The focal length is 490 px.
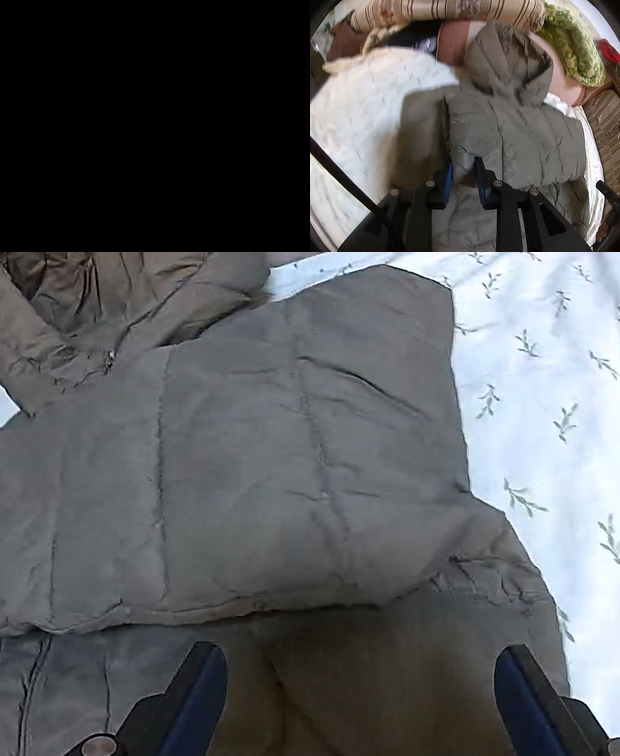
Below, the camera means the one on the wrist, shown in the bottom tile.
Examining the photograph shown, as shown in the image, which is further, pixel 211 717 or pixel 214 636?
pixel 214 636

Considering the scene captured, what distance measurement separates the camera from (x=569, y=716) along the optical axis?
3.02 inches

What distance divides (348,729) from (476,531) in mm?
90

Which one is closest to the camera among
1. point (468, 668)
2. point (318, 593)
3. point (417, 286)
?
point (468, 668)

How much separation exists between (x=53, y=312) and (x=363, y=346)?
0.359m

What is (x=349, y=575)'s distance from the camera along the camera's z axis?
18.5 centimetres

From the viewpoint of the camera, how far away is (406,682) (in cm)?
16.8

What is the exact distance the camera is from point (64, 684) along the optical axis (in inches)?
8.80

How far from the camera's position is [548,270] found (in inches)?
12.24

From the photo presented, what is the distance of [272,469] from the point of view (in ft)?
0.660

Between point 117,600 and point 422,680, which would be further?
point 117,600

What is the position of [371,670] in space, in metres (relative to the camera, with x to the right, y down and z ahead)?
(0.022, 0.062, 0.175)

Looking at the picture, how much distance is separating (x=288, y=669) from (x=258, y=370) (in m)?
0.132

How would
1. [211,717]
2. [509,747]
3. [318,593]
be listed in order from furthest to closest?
[318,593], [509,747], [211,717]

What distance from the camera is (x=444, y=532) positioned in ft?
0.611

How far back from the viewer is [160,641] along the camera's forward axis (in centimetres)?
21.7

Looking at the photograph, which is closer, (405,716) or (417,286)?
(405,716)

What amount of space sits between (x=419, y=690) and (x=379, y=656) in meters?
0.021

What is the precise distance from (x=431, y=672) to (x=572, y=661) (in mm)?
67

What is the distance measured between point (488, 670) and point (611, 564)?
8.6 cm

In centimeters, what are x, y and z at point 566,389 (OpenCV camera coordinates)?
(14.6, -6.7, 24.9)

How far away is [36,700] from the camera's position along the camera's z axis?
0.733ft

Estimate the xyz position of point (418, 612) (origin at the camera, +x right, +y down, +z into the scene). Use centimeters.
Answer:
(4.2, 4.2, 18.5)
